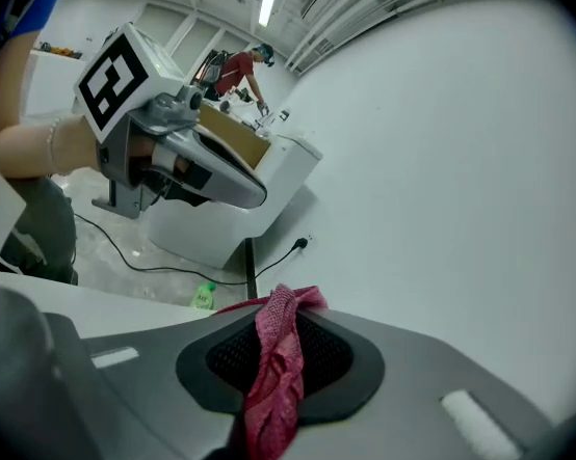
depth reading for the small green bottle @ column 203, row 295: 55 centimetres
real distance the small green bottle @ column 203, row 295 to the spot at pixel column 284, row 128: 184 centimetres
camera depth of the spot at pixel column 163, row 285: 51 centimetres
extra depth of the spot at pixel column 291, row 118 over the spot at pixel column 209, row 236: 98 centimetres
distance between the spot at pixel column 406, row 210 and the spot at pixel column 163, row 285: 85 centimetres
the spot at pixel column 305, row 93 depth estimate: 163 centimetres
